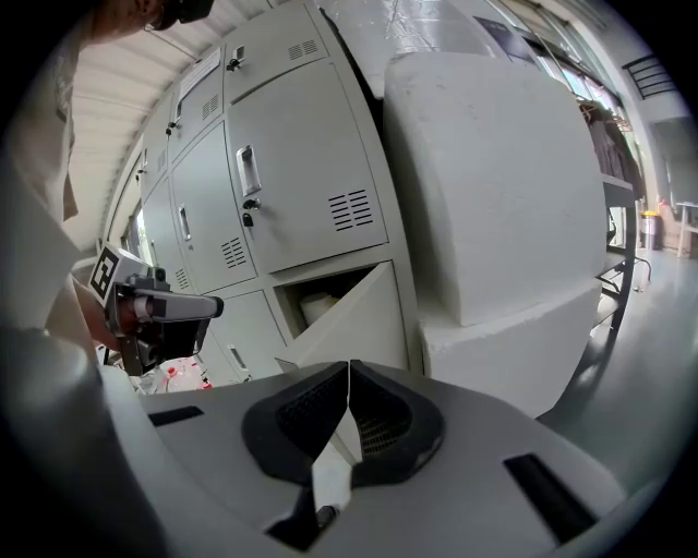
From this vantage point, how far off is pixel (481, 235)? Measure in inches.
Close to 8.0in.
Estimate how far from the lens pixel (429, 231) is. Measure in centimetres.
Close to 29.3cm.
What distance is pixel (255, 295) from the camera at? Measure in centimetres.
The camera is 35.9cm from pixel (255, 295).
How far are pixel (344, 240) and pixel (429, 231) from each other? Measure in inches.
Around 6.4in, point to point.
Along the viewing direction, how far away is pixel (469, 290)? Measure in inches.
That's 9.1in.
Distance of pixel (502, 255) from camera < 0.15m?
no
